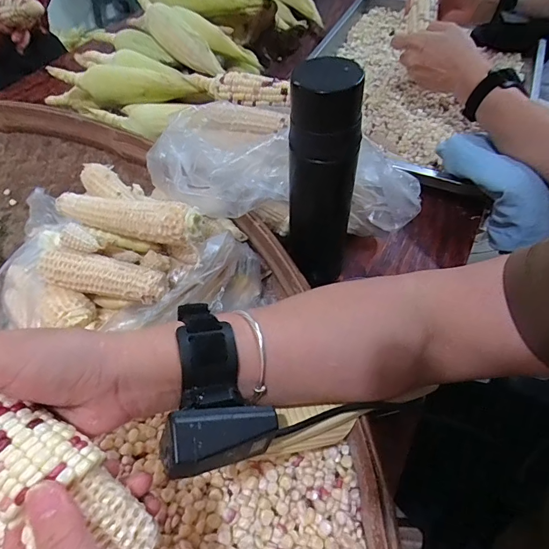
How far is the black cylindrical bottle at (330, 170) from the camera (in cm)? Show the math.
Edges: (328, 55), (321, 285)
Physical size ≈ 23.1 cm
Size in pixels = √((328 - 321)² + (285 - 55)²) = 230 px
Focal length ≈ 400 px
Depth = focal length · physical size / size in pixels = 400 · 23.1 / 230 = 40.2 cm
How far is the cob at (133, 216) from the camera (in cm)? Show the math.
Edges: (56, 209), (193, 226)
Physical size ≈ 12.8 cm
Size in pixels = √((193 - 56)² + (226 - 209)²) = 138 px
Depth = focal length · physical size / size in pixels = 400 · 12.8 / 138 = 37.1 cm
